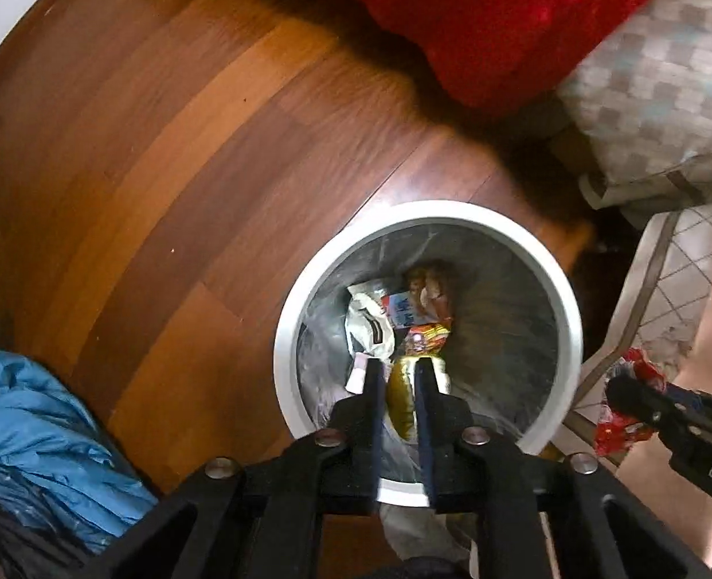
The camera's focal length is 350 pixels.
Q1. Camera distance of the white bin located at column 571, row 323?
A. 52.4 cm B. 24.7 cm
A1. B.

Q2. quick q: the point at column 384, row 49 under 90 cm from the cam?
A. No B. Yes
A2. B.

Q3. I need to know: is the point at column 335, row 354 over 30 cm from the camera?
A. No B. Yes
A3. B.

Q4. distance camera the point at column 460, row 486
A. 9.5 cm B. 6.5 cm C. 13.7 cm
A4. B.

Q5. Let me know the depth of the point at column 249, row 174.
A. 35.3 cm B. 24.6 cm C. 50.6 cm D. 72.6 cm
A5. C.

